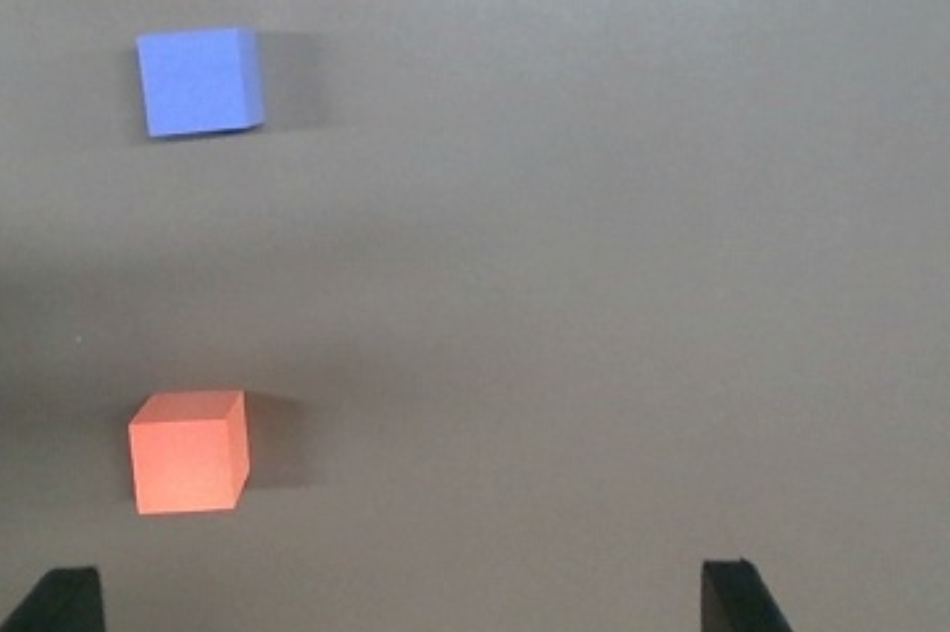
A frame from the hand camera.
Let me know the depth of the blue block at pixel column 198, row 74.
0.605 m
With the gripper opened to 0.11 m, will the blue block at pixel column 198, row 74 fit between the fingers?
Yes
